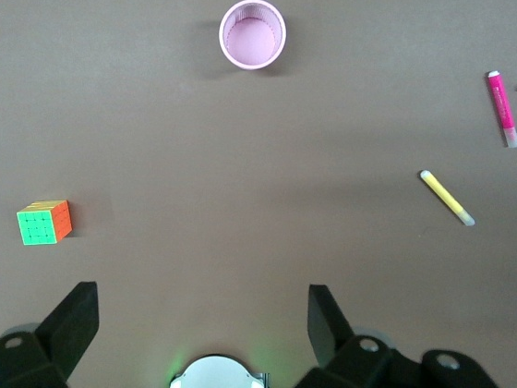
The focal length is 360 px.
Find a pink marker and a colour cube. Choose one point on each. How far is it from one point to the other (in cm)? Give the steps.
Pink marker: pixel (495, 78), depth ~ 56.4 cm
Colour cube: pixel (43, 222), depth ~ 60.3 cm
Offset in the image plane ~ 77.3 cm
Depth offset = 60.3 - 56.4 = 3.9 cm
Total distance = sqrt(offset in the image plane**2 + depth offset**2) = sqrt(77.3**2 + 3.9**2) = 77.4 cm
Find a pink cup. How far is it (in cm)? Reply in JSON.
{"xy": [253, 32], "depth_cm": 56.8}
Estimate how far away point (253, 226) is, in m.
0.645
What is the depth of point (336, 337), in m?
0.114
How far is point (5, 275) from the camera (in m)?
0.689
